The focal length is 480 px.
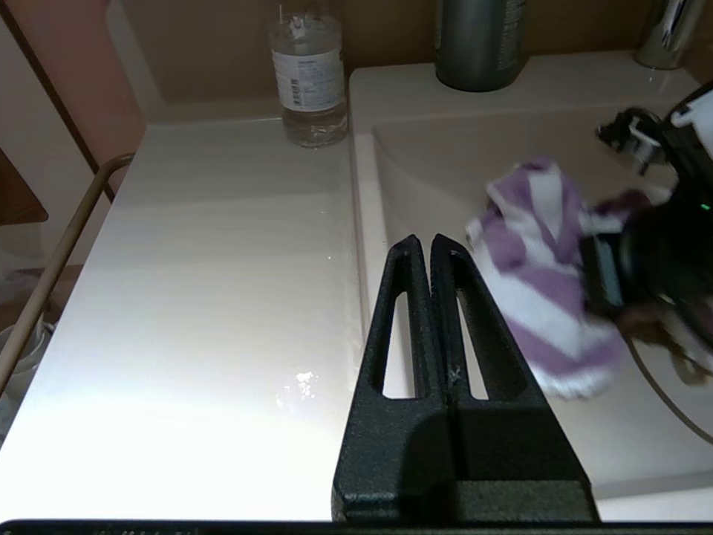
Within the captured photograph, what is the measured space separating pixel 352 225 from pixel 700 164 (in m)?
0.247

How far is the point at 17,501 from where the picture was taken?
262 mm

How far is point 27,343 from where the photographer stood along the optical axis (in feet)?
1.110

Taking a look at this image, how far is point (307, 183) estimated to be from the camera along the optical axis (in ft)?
1.454

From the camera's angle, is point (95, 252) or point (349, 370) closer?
point (349, 370)

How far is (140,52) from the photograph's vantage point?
0.466 metres

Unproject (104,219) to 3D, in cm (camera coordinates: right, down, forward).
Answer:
(-22.3, -4.2, 43.7)

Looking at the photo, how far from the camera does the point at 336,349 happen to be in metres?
0.317

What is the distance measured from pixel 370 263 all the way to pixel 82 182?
17.88 inches

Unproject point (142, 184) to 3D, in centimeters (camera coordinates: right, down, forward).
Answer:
(-19.7, -7.6, 45.4)

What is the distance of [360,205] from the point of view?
32.7cm

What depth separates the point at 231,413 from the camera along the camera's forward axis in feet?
0.948

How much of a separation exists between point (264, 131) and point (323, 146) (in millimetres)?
73

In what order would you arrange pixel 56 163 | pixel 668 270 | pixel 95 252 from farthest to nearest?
pixel 56 163
pixel 95 252
pixel 668 270

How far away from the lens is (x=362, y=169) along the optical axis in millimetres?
356

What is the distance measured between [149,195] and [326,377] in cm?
25.5

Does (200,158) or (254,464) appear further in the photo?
(200,158)

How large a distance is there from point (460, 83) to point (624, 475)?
34.1cm

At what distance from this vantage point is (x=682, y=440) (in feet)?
1.043

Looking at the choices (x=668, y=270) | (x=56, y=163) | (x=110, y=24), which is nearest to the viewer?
(x=668, y=270)

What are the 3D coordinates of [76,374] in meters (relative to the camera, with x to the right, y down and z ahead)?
(-0.179, 0.069, 0.313)

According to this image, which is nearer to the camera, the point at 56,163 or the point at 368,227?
the point at 368,227

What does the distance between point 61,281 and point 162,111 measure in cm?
22.3
